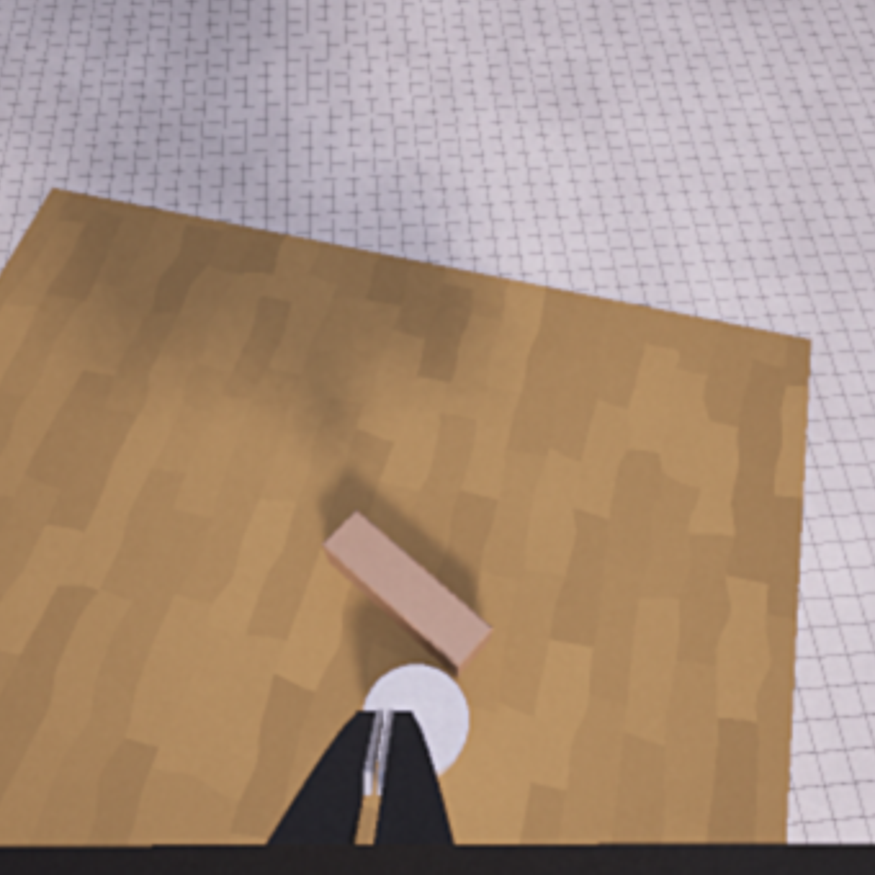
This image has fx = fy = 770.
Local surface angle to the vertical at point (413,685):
90°
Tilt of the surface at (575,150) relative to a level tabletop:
0°
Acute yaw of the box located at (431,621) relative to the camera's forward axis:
48°
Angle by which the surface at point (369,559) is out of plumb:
89°
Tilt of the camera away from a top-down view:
27°
